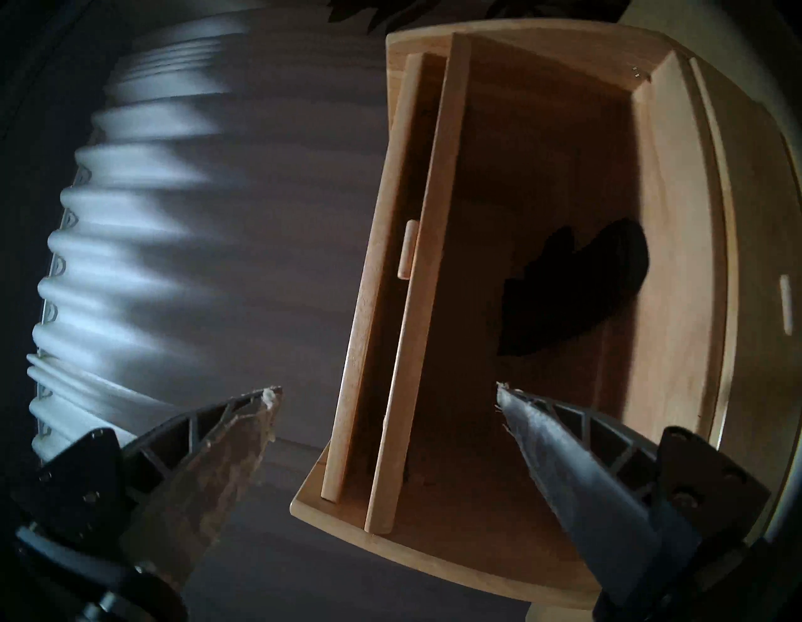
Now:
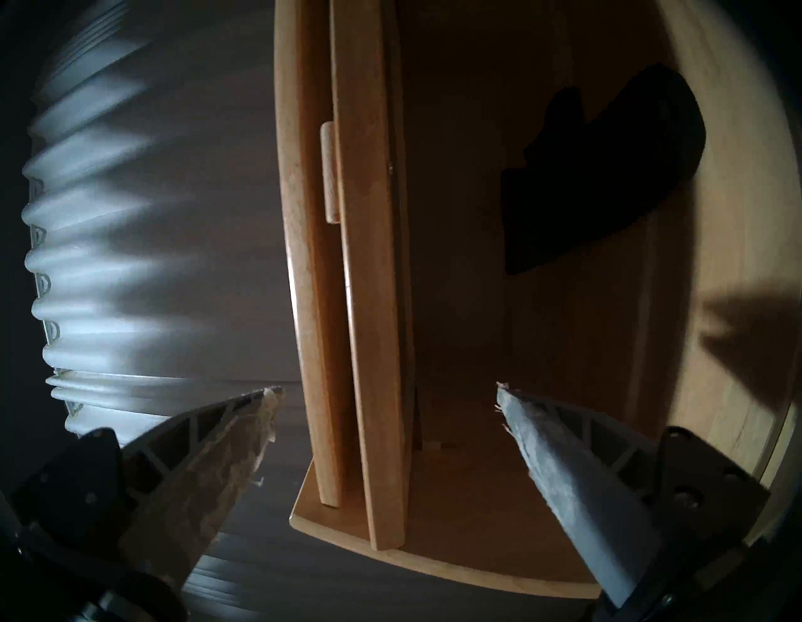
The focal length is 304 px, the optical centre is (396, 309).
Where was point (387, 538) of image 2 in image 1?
[379, 522]
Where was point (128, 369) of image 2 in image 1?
[111, 376]
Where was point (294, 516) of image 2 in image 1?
[295, 502]
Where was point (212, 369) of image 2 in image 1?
[191, 401]
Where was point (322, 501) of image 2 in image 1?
[322, 494]
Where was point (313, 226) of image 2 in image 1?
[381, 279]
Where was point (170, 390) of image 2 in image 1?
[143, 408]
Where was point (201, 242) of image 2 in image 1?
[224, 281]
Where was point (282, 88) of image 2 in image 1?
[385, 191]
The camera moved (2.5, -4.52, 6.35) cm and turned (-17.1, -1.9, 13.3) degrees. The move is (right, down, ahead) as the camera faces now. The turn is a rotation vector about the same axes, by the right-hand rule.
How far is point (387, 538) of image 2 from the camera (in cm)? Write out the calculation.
Same point in image 1: (379, 522)
Lens distortion: too large to triangulate
Estimated depth ≈ 14.7 cm
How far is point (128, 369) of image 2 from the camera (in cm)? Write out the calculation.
Same point in image 1: (111, 376)
Lens distortion: too large to triangulate
Estimated depth ≈ 107.4 cm
